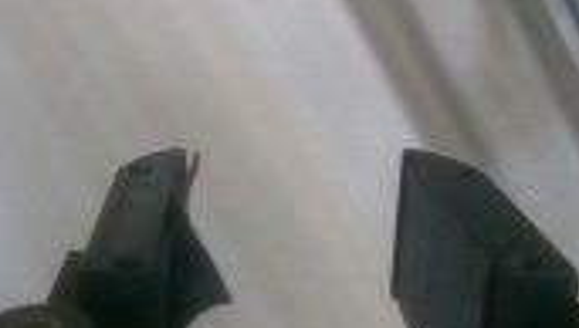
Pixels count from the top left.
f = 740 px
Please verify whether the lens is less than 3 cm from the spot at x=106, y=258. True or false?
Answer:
false
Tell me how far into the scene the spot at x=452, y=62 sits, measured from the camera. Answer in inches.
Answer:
6.9 in
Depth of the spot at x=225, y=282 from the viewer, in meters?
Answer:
0.176 m
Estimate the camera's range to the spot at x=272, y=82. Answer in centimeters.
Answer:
16.9 cm
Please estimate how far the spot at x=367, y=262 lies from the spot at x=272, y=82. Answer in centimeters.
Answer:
4.9 cm
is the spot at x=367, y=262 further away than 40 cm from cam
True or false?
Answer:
false
